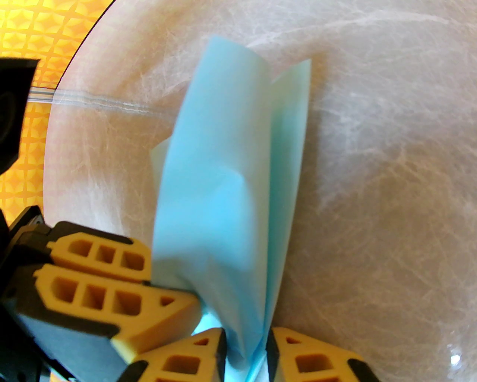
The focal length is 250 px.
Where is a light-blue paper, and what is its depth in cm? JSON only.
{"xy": [231, 171], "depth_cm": 7.3}
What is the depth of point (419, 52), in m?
0.052
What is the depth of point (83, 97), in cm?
23.9
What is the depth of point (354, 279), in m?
0.072
